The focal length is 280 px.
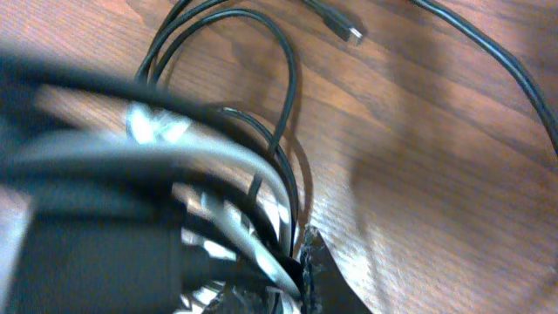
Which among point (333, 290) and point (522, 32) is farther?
point (522, 32)

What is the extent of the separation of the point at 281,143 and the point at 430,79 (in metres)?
0.083

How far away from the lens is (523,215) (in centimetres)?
12.3

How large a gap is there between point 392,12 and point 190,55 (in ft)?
0.410

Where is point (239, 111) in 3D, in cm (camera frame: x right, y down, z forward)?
(-2.2, -2.7, 17.1)

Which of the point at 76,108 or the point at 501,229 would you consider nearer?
the point at 501,229

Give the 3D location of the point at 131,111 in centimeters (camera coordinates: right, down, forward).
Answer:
(-10.3, -3.1, 19.9)

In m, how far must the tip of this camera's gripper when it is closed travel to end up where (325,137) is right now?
0.079

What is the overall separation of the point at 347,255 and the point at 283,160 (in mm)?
60

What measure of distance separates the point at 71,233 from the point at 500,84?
0.168 metres

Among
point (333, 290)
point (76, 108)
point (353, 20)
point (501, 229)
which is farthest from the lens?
point (76, 108)

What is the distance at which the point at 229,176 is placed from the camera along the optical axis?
16.5cm

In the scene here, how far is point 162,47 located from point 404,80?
0.157 meters

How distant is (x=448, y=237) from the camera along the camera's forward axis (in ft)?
0.430

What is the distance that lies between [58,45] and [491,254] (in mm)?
326

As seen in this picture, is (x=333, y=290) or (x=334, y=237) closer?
(x=333, y=290)

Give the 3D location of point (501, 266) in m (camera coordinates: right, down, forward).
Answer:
(0.100, 0.049, 0.124)

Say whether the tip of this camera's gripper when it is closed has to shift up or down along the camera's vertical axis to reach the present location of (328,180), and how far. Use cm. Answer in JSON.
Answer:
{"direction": "up", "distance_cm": 2.1}

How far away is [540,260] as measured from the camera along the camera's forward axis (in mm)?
120

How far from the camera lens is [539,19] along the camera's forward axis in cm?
12.6

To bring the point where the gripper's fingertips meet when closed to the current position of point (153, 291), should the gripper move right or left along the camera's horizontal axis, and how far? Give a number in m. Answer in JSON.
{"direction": "left", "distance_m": 0.024}

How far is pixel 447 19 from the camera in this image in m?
0.138

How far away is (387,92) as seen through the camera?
14.5 centimetres

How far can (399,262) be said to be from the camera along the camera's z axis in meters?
0.137

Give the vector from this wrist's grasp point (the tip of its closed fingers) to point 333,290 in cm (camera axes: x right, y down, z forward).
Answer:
(1.3, -0.4, -3.0)

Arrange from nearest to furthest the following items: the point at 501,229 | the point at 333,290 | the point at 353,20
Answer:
the point at 333,290, the point at 501,229, the point at 353,20

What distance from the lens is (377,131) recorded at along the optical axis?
145 mm
